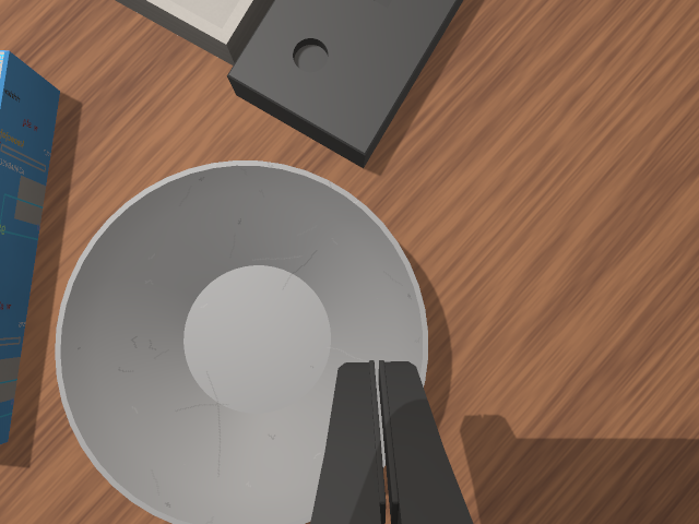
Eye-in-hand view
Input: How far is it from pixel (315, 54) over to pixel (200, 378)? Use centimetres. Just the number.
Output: 10
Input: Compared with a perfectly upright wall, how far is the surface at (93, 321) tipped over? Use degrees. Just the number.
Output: 40
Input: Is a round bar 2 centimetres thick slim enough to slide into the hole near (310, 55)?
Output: Nope
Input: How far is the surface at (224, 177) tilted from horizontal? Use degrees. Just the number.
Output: 54
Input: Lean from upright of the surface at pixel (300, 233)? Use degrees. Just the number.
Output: 44
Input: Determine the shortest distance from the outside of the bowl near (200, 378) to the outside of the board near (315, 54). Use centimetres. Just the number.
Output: 2
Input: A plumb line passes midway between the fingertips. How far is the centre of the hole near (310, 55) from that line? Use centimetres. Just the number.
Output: 9
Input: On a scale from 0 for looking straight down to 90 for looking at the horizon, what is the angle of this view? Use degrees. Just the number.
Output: 5
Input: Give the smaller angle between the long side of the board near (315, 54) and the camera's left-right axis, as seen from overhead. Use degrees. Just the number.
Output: 60
